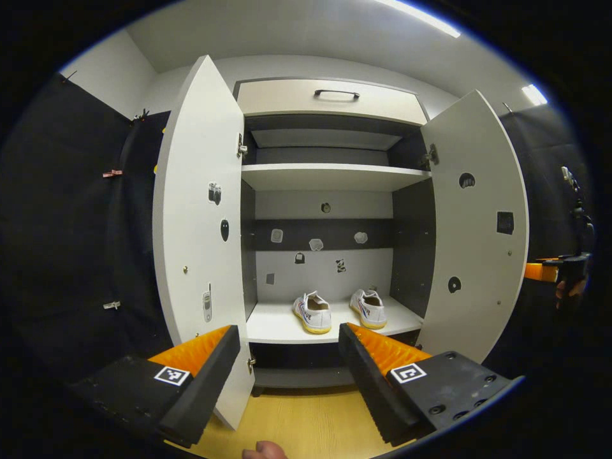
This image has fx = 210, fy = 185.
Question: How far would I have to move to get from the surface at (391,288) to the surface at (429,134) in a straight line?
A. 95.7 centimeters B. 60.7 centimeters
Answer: B. 60.7 centimeters

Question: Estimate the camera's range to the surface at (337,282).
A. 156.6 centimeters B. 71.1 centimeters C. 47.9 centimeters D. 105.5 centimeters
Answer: B. 71.1 centimeters

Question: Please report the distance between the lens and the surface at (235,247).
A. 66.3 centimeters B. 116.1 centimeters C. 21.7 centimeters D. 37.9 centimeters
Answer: D. 37.9 centimeters

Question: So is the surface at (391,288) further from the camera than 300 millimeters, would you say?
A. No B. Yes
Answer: B. Yes

